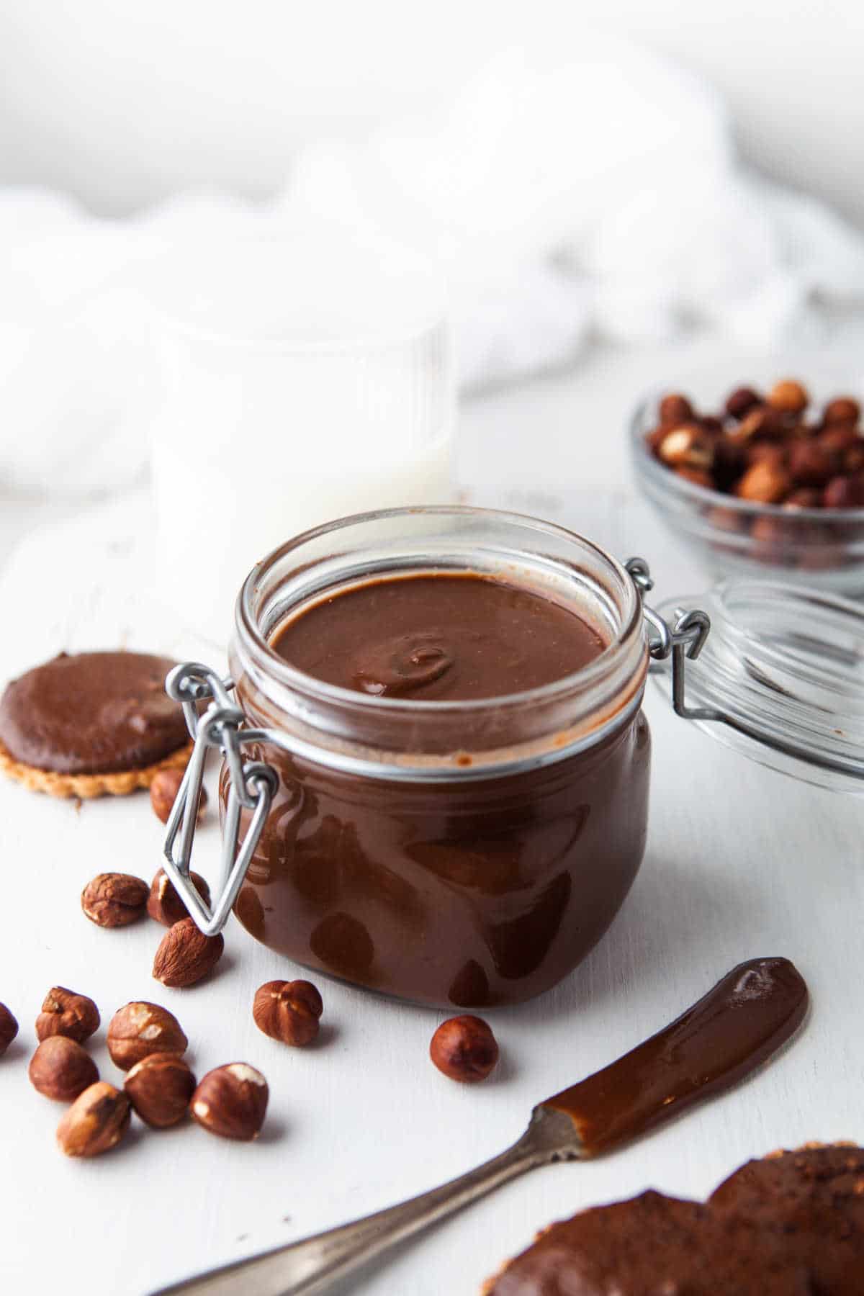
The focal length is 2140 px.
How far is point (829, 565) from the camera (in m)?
0.676
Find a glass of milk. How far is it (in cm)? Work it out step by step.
Location: (290, 402)
Edges: (173, 608), (384, 246)
Size in pixels = √((384 - 173)² + (608 - 246)²) = 419 px
Real size ≈ 12.1 cm
Distance = focal length · real size / size in pixels = 2140 · 12.1 / 419 = 61.8 cm
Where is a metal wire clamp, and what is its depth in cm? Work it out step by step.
Location: (240, 793)
Edges: (206, 667), (217, 931)
Size in pixels = √((217 - 206)² + (931 - 667)²) = 264 px
Real size ≈ 5.7 cm
Distance = focal length · real size / size in pixels = 2140 · 5.7 / 264 = 46.2 cm
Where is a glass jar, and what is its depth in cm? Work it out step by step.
Location: (443, 780)
Edges: (439, 1002), (451, 508)
Size in pixels = √((451 - 439)² + (1002 - 508)²) = 494 px
Real size ≈ 10.5 cm
Distance = focal length · real size / size in pixels = 2140 · 10.5 / 494 = 45.5 cm
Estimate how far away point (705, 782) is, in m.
0.562
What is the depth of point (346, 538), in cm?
50.4
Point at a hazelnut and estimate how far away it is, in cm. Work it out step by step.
Location: (231, 1101)
Edges: (212, 1133), (253, 1067)
Size in pixels = √((253 - 212)² + (1133 - 1067)²) = 78 px
Real size ≈ 1.6 cm
Distance = focal length · real size / size in pixels = 2140 · 1.6 / 78 = 43.9 cm
